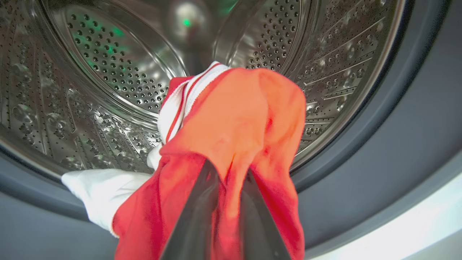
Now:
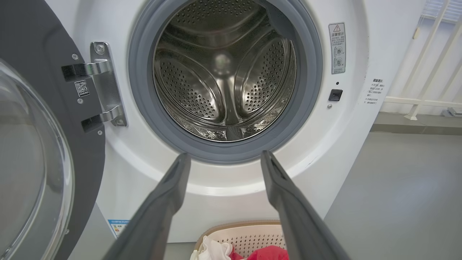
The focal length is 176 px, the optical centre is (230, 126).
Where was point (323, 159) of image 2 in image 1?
out of view
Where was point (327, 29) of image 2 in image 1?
out of view
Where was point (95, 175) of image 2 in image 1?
out of view
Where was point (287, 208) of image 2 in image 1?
on the gripper
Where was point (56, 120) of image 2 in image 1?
out of view
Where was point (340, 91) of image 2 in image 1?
out of view
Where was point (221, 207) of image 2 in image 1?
out of view
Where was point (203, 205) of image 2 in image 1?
out of view
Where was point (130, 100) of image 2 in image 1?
out of view
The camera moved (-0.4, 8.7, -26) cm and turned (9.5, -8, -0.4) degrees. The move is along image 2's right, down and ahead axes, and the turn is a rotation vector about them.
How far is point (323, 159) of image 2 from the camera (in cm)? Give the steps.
Same point in image 1: out of view, so can't triangulate
Estimated depth: about 36.9 cm
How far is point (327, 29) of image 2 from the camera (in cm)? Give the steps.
Same point in image 1: out of view, so can't triangulate
Estimated depth: about 26.1 cm
